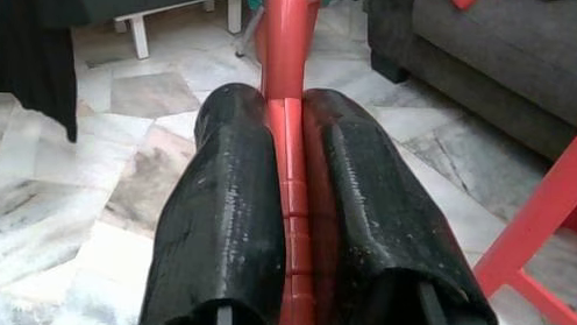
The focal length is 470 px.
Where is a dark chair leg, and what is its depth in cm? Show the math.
Position in the image: (383, 66)
Endpoints: (371, 59), (405, 80)
Size in the image = √((405 - 371)² + (80 - 59)²) = 40 px
Actual size ≈ 11.8 cm
Depth = focal length · actual size / size in the image = 470 · 11.8 / 40 = 138.7 cm
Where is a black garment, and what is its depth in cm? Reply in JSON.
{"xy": [19, 2], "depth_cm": 103.2}
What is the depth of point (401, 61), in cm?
133.1
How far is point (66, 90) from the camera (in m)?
1.083
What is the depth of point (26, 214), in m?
1.088
